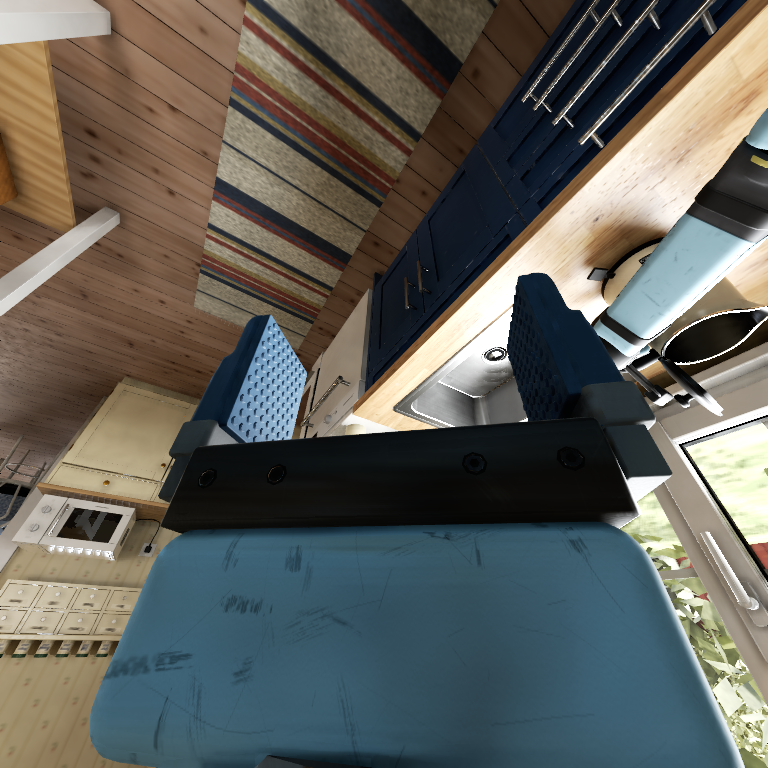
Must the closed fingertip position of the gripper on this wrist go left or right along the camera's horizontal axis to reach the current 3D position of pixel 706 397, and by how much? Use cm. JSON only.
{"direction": "right", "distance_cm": 47.2}

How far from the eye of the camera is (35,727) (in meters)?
1.622

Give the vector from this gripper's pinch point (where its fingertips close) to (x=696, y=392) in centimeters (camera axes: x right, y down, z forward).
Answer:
(45.3, 3.4, 31.8)

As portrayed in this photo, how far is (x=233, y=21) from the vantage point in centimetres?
96.6

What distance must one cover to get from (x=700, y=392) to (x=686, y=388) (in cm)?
2.2

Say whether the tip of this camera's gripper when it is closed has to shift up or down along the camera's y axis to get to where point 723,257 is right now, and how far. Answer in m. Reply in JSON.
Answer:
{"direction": "up", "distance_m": 0.103}

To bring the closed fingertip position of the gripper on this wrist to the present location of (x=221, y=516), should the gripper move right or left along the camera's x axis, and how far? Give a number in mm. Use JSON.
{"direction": "left", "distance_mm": 39}

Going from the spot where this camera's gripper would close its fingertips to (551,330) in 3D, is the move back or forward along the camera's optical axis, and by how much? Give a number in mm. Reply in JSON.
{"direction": "back", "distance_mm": 41}

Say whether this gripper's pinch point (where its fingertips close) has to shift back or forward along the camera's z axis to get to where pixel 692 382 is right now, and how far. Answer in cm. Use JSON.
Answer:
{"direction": "forward", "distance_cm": 32.4}

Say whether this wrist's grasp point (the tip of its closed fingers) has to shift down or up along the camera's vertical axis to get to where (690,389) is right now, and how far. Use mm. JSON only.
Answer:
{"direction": "down", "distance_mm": 30}

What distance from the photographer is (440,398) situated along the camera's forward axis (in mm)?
1127

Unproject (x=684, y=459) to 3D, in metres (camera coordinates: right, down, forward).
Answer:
(0.741, 0.186, 0.753)

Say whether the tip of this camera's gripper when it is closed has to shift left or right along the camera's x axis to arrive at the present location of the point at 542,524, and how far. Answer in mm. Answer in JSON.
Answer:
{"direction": "right", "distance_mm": 24}

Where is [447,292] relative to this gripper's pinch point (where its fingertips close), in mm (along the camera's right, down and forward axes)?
(174, -235, 729)

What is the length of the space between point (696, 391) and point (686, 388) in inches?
0.79

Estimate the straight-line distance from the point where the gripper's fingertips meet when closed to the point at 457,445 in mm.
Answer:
75

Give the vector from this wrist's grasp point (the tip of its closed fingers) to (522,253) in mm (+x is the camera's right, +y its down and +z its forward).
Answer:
(265, -232, 465)

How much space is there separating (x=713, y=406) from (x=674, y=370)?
0.075 meters

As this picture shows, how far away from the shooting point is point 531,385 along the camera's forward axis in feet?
0.337

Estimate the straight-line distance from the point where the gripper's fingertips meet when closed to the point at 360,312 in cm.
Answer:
145.9
